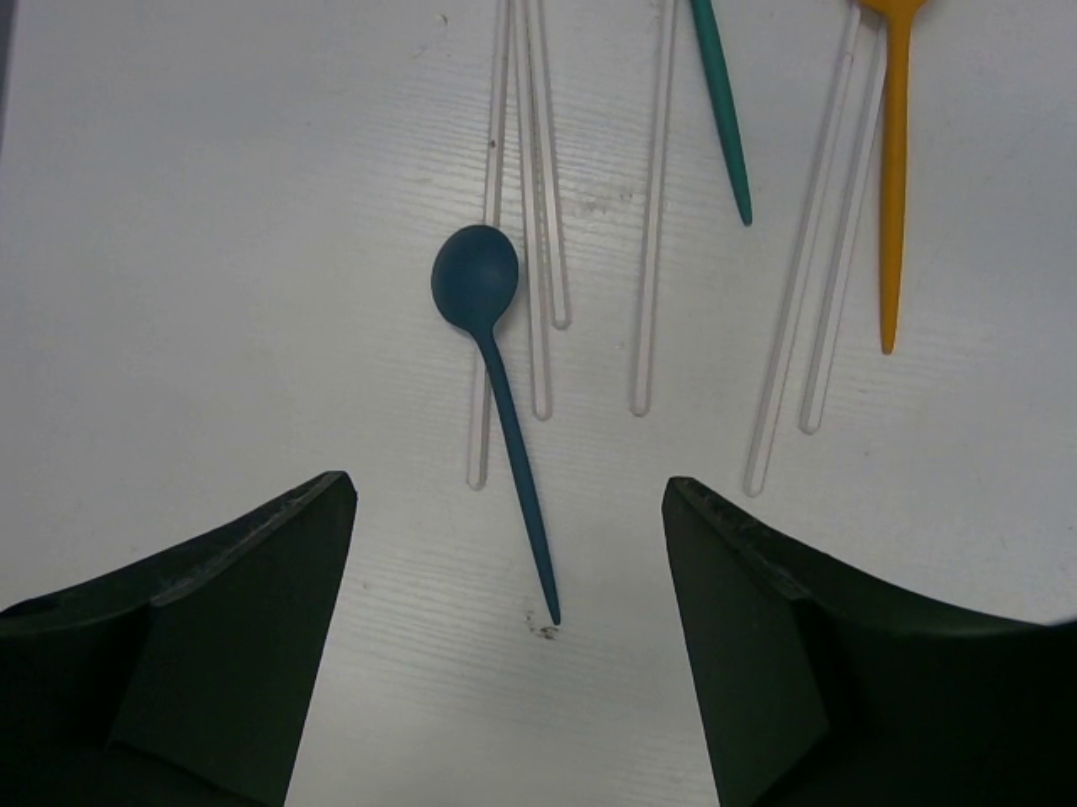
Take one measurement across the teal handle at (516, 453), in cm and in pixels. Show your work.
Physical size: about 12.7 cm
Endpoints: (485, 334), (560, 617)
Size in the image = sqrt((560 - 485)^2 + (617 - 334)^2) = 293 px
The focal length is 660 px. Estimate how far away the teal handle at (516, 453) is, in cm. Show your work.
Distance from the camera = focal length * physical size / size in the image = 660 * 12.7 / 293 = 28.6 cm
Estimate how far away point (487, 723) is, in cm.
29.5
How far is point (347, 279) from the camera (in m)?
0.287
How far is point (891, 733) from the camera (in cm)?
5.9
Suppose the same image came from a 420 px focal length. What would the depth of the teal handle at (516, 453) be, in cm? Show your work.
Distance from the camera = focal length * physical size / size in the image = 420 * 12.7 / 293 = 18.2 cm
